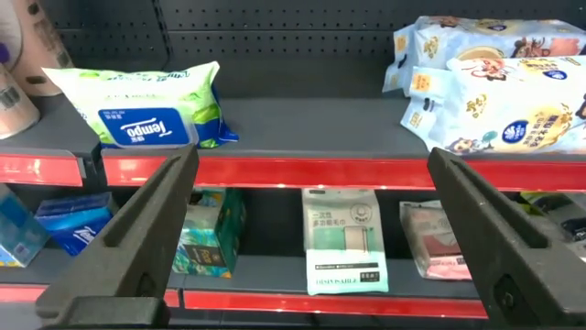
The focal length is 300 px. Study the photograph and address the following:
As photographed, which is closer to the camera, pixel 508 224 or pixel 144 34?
pixel 508 224

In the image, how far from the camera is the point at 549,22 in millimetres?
422

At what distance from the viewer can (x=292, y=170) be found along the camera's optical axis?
37.7cm

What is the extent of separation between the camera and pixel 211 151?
1.240ft

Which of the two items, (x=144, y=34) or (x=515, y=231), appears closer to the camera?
(x=515, y=231)

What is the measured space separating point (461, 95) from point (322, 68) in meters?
0.282

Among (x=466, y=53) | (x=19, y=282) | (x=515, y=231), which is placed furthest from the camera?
(x=19, y=282)

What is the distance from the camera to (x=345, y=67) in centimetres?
54.7

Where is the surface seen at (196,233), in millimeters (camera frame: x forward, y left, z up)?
(545, 180, -117)

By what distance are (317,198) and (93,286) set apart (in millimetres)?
616

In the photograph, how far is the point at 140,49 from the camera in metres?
0.583

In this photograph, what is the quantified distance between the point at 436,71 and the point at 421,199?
0.521m

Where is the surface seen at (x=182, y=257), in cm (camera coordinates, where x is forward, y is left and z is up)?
(61.5, 23.2, -18.1)

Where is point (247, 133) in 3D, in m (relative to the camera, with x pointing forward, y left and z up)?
(0.407, 0.064, 0.049)

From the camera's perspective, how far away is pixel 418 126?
387mm

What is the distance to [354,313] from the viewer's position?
2.084 ft

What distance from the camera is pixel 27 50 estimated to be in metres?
0.440

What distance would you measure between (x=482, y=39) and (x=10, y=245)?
969mm

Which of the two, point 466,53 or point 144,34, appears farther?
point 144,34

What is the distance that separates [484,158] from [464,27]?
0.189 meters

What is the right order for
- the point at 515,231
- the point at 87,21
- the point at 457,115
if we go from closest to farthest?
1. the point at 515,231
2. the point at 457,115
3. the point at 87,21

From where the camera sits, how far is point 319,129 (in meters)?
0.411

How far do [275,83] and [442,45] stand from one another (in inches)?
10.11
